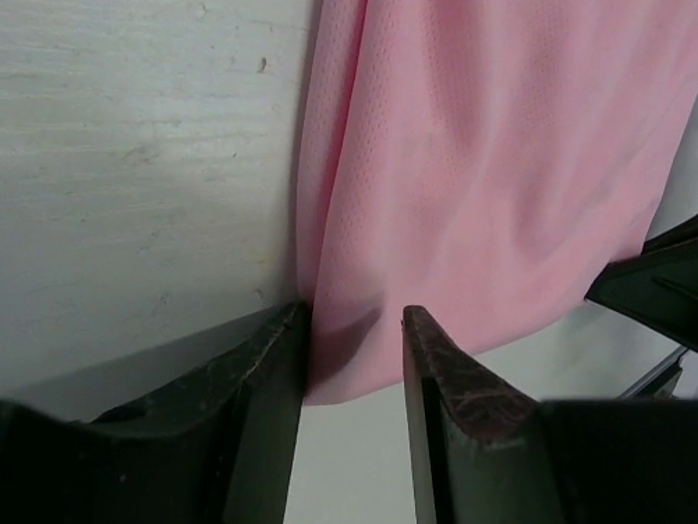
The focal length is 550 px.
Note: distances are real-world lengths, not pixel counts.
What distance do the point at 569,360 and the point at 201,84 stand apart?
11.16 inches

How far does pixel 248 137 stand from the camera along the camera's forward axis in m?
0.121

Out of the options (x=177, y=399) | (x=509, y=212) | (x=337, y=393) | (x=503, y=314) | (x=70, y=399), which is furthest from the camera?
(x=503, y=314)

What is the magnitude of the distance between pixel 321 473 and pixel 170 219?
11.7 centimetres

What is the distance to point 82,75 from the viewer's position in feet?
0.311

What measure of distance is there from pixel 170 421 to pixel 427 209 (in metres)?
0.102

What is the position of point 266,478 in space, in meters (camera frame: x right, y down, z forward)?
(-0.017, 0.044, 0.112)

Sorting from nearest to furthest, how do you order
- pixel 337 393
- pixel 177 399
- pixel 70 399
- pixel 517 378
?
1. pixel 177 399
2. pixel 70 399
3. pixel 337 393
4. pixel 517 378

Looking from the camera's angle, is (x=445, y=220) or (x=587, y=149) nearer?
(x=445, y=220)

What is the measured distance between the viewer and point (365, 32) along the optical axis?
12.2cm

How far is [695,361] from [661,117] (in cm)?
52.1

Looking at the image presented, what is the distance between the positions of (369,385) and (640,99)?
0.157 meters

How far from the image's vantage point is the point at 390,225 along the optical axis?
0.480 feet

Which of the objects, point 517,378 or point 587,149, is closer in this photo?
point 587,149

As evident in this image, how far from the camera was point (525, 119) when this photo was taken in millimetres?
171

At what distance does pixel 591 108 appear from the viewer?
19.0 centimetres

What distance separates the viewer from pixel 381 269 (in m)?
0.150

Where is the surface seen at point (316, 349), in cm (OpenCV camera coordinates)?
(-0.9, 2.4, 15.3)

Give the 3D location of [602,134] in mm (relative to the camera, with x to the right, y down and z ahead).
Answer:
(97, -49, 204)

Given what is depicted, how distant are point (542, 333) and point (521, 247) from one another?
9.6cm

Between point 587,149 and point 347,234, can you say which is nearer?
point 347,234

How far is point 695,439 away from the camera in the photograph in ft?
0.106

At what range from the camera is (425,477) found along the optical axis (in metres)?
0.098
